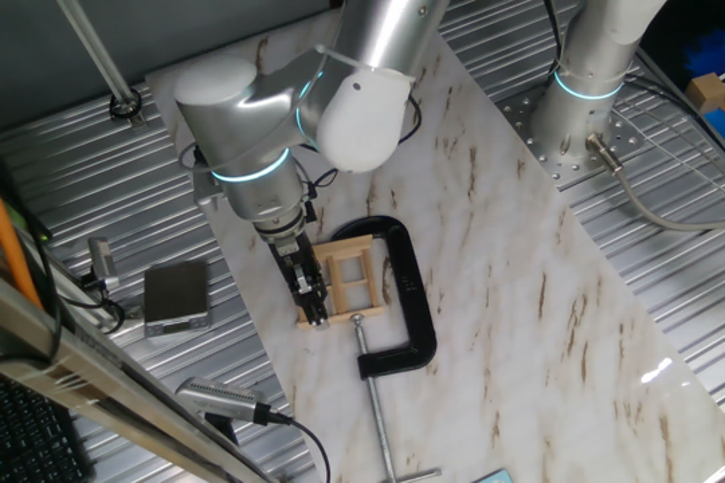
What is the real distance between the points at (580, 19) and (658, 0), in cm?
11.9
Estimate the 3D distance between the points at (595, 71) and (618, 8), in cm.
14.4
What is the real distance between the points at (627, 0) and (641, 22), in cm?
7.3
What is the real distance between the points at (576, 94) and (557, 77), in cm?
4.7
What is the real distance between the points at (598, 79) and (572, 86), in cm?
4.8
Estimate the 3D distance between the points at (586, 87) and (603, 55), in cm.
7.7
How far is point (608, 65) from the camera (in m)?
1.006
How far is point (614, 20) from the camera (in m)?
0.914
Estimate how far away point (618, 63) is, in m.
1.008
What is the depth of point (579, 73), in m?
1.037
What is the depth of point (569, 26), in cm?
101.5
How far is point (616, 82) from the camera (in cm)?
105.7
